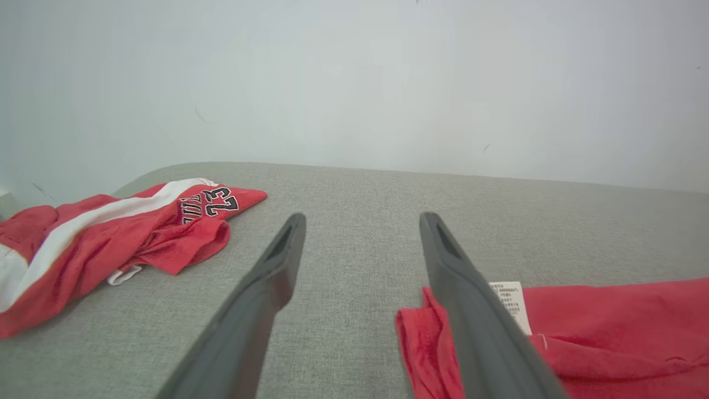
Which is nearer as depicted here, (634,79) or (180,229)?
(180,229)

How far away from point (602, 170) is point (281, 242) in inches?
30.12

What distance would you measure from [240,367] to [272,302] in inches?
0.83

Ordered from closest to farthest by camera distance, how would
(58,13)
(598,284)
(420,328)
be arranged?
(420,328)
(598,284)
(58,13)

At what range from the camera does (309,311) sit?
0.205 meters

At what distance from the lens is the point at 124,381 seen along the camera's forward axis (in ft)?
0.535

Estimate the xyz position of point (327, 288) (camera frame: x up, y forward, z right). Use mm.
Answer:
(-71, 222, -21)

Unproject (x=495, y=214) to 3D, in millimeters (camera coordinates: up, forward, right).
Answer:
(-17, 326, 164)

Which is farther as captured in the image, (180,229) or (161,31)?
(161,31)

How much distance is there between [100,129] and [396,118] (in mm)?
612

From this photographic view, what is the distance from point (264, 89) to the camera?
0.543m

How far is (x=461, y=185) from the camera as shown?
1.302 feet

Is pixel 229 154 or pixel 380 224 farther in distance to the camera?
pixel 229 154

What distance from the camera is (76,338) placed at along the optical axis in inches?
7.25

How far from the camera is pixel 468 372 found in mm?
65

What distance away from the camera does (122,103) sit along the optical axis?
0.559 meters

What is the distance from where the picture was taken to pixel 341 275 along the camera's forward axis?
234 mm

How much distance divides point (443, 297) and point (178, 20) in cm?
62.6

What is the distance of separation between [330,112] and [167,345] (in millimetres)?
469

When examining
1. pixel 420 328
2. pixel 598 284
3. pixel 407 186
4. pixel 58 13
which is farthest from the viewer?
pixel 58 13

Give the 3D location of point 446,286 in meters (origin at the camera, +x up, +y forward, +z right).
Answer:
(-0.026, 0.082, 0.027)

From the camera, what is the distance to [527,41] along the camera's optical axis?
49.4 centimetres

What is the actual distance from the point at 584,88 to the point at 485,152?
210mm
